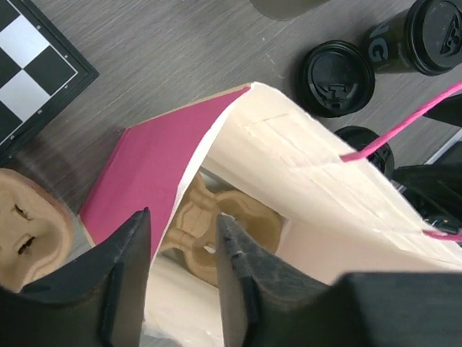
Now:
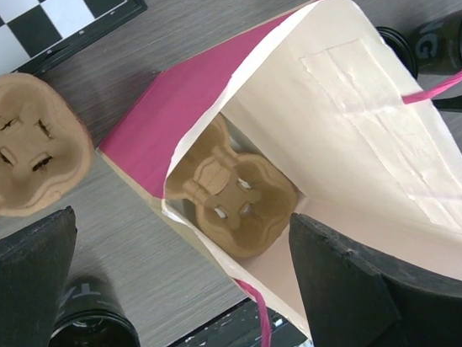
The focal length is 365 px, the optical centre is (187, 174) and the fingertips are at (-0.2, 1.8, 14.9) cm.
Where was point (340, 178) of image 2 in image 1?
[312, 211]
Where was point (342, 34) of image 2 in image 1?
[273, 110]
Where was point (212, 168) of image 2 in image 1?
[192, 214]
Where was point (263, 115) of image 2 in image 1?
[228, 164]
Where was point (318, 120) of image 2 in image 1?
[275, 171]
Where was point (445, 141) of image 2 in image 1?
[387, 189]
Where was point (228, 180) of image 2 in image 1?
[210, 220]
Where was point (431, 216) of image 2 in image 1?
[398, 244]
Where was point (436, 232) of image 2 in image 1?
[408, 256]
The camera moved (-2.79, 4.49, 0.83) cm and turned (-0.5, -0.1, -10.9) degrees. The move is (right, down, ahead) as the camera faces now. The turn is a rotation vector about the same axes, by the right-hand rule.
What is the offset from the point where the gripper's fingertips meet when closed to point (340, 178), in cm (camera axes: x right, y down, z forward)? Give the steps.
Match in image 1: (312, 211)
Lens distortion: small
Corrected for the turn = (312, 211) rotated by (0.5, 0.1, 10.9) degrees = (304, 231)
Shift in y = 231 - 178 = 53 px
Pixels from centre = 231 - 174 = 57 px
Depth = (focal length * move down - pixels from centre * move ahead) / shift = (365 * 4.49 - 57 * 0.83) / 53 = (1638.85 - 47.31) / 53 = 1591.54 / 53 = 30.0 cm
Right of the camera = (x - centre x) * depth / focal length = (340 - 187) * 30.0 / 365 = 12.6 cm
Down from the camera = (y - centre y) * depth / focal length = (178 - 174) * 30.0 / 365 = 0.3 cm
From the fingertips = (right, down, depth) - fingertips = (12.6, 0.3, 30.0) - (-0.2, 1.8, 14.9) = (12.8, -1.5, 15.1) cm
Would the fingertips close on that exact spot? no
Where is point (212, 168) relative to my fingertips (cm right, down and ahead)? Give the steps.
Match in image 1: (192, 214)
Lens distortion: small
Corrected for the turn = (192, 214) rotated by (0.5, 0.1, 10.9) degrees = (185, 211)
Shift in y = 211 - 168 = 43 px
Pixels from centre = 211 - 174 = 37 px
Depth = (focal length * move down - pixels from centre * move ahead) / shift = (365 * 4.49 - 37 * 0.83) / 43 = (1638.85 - 30.71) / 43 = 1608.14 / 43 = 37.4 cm
Right of the camera = (x - centre x) * depth / focal length = (212 - 187) * 37.4 / 365 = 2.6 cm
Down from the camera = (y - centre y) * depth / focal length = (168 - 174) * 37.4 / 365 = -0.6 cm
From the fingertips = (right, down, depth) - fingertips = (2.6, -0.6, 37.4) - (-0.2, 1.8, 14.9) = (2.8, -2.4, 22.5) cm
Would the fingertips close on that exact spot? no
